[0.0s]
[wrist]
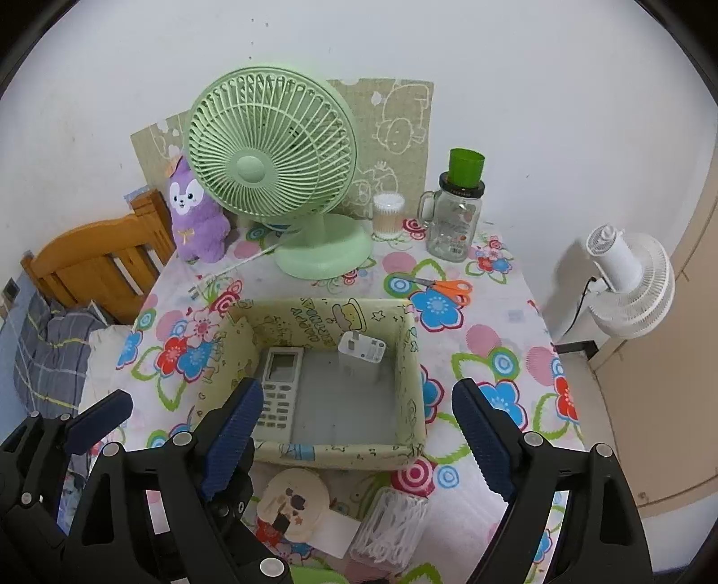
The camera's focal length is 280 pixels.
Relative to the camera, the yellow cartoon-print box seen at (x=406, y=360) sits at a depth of 9.6 inches.
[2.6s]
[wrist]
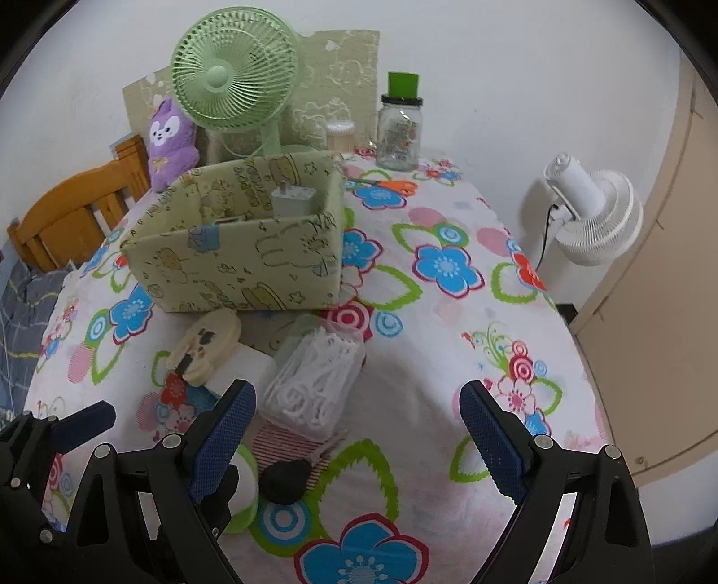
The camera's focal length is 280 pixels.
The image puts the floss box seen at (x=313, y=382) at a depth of 7.4 inches.
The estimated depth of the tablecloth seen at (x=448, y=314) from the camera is 9.8 inches.
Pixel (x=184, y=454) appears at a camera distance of 2.4 inches.
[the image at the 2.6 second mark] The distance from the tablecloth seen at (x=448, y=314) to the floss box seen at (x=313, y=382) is 5.5 inches.
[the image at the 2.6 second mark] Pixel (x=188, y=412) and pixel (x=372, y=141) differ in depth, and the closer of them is pixel (x=188, y=412).
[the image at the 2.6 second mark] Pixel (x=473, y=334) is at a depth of 9.3 inches.
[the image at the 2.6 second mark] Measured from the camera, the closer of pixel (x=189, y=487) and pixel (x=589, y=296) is pixel (x=189, y=487).
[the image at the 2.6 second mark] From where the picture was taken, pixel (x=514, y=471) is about 2.4 inches away.
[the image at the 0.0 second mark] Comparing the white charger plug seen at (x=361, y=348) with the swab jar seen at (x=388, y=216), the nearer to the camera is the white charger plug.
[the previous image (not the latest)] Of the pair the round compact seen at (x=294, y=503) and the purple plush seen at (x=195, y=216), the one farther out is the purple plush.
